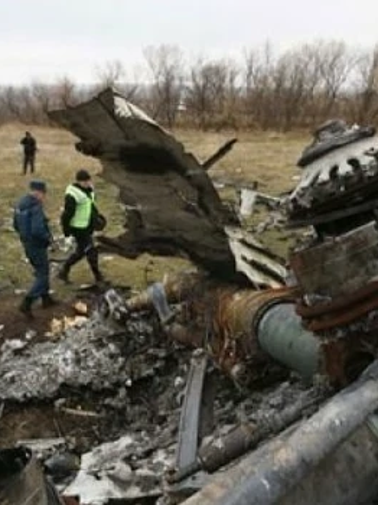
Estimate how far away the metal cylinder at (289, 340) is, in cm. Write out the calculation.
Endpoints: (265, 311), (312, 377)
True size ≈ 35.6 cm
Size in the image = √((312 − 265)² + (377 − 311)²) = 81 px
Focal length ≈ 700 px
Distance from the camera = focal length × true size ÷ size in the image = 700 × 35.6 ÷ 81 = 307.7 cm
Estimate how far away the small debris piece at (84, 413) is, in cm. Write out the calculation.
Endpoints: (61, 410), (102, 416)
True size ≈ 32.1 cm
Size in the image = √((102 − 61)² + (416 − 410)²) = 41 px
Distance from the camera = focal length × true size ÷ size in the image = 700 × 32.1 ÷ 41 = 548.0 cm
